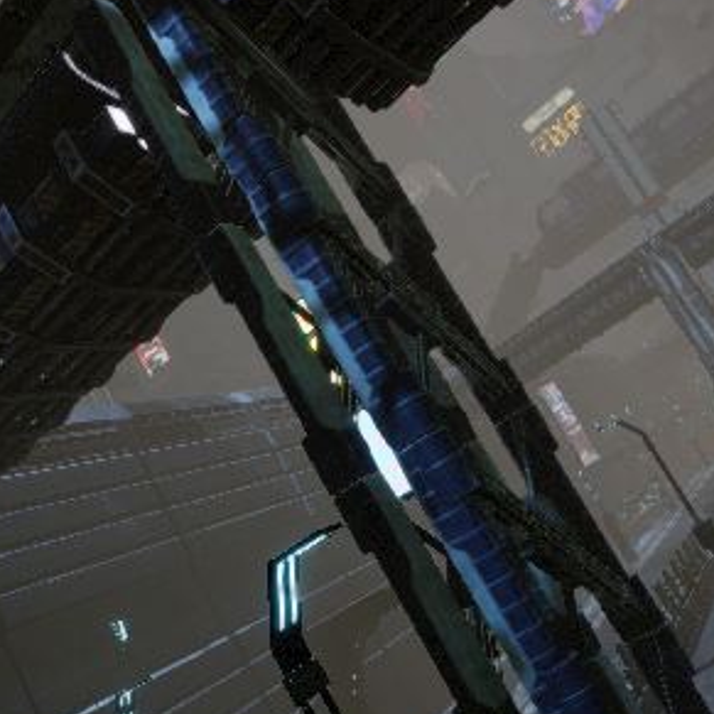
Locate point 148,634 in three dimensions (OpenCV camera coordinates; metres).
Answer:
(-5.37, 7.26, 20.18)

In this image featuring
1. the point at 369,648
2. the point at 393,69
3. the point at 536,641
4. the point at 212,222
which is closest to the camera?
the point at 536,641

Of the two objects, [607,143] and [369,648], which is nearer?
[369,648]

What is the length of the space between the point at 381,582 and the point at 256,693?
8.31 metres

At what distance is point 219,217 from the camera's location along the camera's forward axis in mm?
8335

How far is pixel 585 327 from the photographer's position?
36075 mm

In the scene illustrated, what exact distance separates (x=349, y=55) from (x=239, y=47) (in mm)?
1297

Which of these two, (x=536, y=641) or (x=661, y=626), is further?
(x=661, y=626)

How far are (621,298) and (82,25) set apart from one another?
30.6 m

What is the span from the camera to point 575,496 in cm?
912

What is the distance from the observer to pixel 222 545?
77.5ft

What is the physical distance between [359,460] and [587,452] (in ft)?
161

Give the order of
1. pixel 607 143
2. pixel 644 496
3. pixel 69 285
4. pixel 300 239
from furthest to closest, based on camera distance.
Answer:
pixel 607 143
pixel 644 496
pixel 69 285
pixel 300 239

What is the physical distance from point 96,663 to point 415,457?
582 inches

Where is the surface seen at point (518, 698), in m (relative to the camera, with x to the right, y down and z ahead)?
(4.98, 10.46, 22.82)

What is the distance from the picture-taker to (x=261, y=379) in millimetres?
50596

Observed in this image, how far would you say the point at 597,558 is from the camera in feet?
29.3

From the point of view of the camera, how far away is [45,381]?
39.9 feet

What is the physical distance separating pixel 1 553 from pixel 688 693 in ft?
52.1

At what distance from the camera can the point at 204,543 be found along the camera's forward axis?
23.2 m

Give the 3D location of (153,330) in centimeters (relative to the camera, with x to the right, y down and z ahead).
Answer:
(-317, -37, 1274)

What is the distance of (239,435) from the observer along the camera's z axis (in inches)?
1075

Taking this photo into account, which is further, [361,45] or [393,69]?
[393,69]
